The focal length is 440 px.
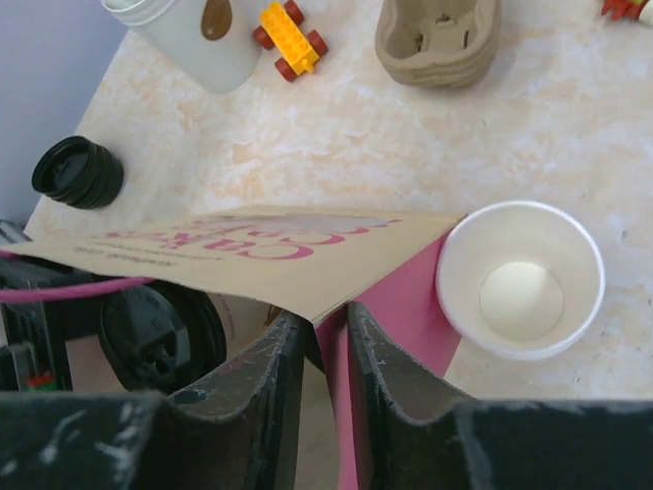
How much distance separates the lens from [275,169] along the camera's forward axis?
51.0 centimetres

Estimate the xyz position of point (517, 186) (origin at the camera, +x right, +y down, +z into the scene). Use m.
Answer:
(0.173, -0.053, 0.393)

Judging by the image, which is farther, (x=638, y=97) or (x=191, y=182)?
(x=191, y=182)

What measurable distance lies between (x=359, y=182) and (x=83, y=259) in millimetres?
299

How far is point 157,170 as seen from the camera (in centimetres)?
59.3

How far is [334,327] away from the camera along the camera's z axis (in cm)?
14.5

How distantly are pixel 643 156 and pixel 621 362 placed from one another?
0.170m

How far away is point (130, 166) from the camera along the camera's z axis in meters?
0.618

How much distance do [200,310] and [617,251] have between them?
0.323m

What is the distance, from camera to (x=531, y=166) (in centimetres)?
39.2

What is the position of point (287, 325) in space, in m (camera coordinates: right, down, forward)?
(-0.010, 0.021, 0.116)

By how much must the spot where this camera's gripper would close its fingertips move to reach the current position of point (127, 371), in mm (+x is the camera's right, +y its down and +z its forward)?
(-124, 57, 126)

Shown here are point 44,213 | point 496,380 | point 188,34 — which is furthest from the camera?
point 44,213

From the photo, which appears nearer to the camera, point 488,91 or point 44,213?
point 488,91

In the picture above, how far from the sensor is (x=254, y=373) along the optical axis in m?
0.086

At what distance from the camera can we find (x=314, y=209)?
47.1cm

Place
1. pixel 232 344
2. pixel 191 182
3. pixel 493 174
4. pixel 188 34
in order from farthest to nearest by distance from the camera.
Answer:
pixel 191 182, pixel 188 34, pixel 493 174, pixel 232 344

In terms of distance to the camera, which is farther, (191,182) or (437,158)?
(191,182)

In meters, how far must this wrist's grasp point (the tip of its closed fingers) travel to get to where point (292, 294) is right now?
0.012

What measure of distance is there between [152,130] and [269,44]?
8.05 inches

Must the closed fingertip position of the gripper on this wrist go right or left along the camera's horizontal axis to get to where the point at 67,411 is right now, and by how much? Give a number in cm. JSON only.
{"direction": "left", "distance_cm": 2.0}

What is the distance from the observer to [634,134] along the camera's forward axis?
0.363m

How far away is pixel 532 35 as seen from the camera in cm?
42.0

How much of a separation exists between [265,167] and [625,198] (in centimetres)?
36.1

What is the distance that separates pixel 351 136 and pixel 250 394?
0.431 metres

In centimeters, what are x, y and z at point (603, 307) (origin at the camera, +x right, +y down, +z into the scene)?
(22.1, 5.0, 34.3)

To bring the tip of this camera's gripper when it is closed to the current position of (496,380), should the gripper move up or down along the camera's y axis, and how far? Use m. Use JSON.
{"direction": "down", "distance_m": 0.092}
